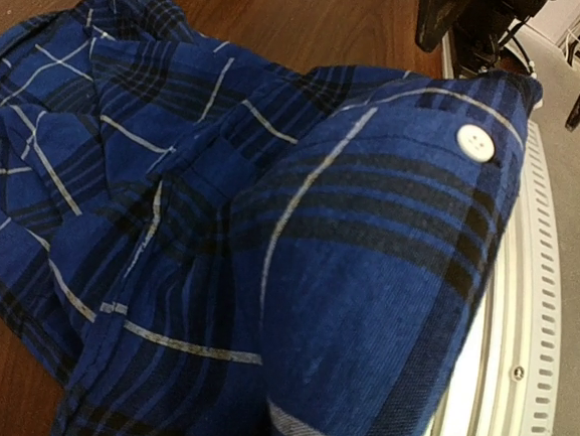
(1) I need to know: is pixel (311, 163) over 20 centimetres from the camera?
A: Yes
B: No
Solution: B: No
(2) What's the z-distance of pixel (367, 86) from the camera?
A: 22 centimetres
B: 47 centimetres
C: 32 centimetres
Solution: A: 22 centimetres
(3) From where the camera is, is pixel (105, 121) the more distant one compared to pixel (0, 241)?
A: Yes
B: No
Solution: A: Yes
